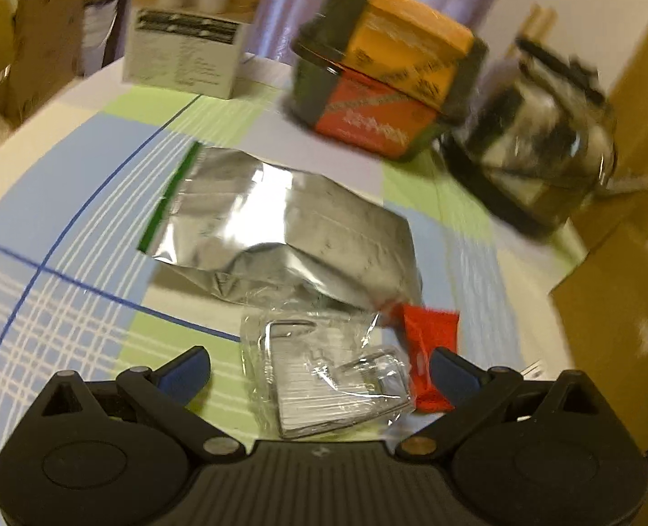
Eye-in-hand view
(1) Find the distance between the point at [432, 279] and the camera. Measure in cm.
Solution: 26.3cm
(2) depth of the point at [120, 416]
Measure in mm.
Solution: 80mm
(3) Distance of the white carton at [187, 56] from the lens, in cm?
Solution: 27.8cm
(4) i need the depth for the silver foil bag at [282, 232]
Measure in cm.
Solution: 17.1cm
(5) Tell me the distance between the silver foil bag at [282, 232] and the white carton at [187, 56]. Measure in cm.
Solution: 25.2cm
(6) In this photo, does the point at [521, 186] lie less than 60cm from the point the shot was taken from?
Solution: yes
